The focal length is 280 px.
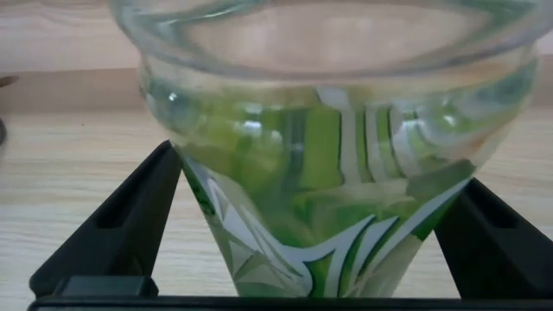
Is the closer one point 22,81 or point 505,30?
point 505,30

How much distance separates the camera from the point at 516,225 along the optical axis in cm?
7.6

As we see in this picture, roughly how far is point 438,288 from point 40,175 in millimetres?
345

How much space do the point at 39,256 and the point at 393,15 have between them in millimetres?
432

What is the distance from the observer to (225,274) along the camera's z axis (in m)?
0.18

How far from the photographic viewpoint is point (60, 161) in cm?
28.7

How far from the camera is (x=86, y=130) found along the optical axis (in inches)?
12.95

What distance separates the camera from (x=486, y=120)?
0.27 m

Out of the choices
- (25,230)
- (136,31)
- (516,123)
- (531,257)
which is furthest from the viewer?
(136,31)

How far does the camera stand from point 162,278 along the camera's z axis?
7.31 inches

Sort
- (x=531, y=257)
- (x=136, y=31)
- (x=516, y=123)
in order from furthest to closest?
(x=136, y=31) → (x=516, y=123) → (x=531, y=257)

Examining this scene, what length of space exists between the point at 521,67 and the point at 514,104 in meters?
0.09

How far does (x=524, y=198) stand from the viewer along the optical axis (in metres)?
0.22

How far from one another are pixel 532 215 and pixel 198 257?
0.24m

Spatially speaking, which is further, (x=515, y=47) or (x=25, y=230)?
(x=515, y=47)

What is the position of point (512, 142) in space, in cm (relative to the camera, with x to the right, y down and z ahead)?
(21.9, -1.3, 25.9)

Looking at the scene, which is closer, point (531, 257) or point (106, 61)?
point (531, 257)

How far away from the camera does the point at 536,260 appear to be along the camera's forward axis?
66mm

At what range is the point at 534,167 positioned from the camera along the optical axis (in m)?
0.24

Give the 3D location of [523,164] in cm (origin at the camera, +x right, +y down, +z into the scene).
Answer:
(21.4, 0.7, 24.3)

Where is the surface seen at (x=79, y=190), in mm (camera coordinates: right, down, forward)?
(-174, 30, 254)

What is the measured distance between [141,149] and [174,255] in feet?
0.46

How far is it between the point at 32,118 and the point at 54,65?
163 mm
